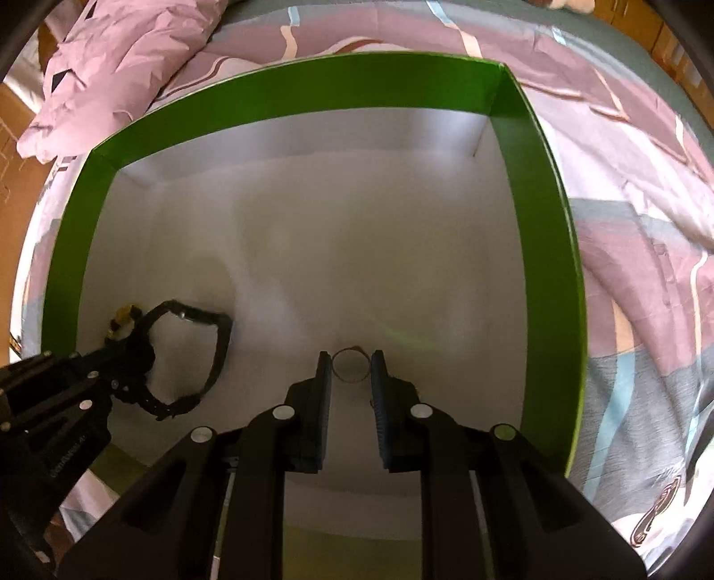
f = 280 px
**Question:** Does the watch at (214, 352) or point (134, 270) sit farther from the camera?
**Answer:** I'd go with point (134, 270).

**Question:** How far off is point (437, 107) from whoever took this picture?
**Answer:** Roughly 11.1 centimetres from the viewpoint.

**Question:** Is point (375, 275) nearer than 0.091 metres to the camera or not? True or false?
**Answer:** False

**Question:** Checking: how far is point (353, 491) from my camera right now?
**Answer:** That's 11.6 centimetres.

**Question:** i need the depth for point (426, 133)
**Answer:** It's roughly 13.1 centimetres from the lens.

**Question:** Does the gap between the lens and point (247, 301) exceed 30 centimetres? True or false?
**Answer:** False

